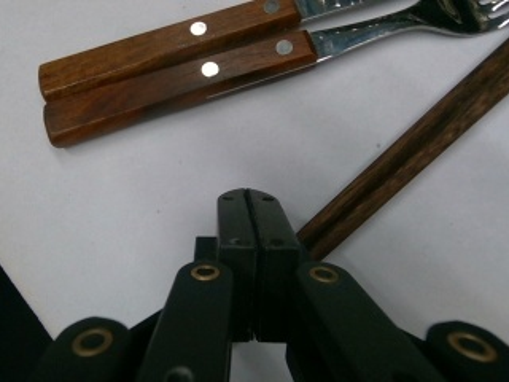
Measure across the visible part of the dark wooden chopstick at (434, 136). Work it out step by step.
Physical size ~ 1.2 cm
Edges: (419, 120), (445, 148)
Size in pixels = sqrt((445 - 419)**2 + (148 - 120)**2) = 38 px
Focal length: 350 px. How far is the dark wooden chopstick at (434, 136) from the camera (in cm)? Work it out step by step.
Distance from the camera = focal length * physical size / size in pixels = 350 * 1.2 / 38 = 11.1 cm
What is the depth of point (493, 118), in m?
0.114
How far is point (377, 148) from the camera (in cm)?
11.5
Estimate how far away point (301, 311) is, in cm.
6.4
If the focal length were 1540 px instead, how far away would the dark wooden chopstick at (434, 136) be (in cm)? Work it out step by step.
Distance from the camera = focal length * physical size / size in pixels = 1540 * 1.2 / 38 = 48.6 cm
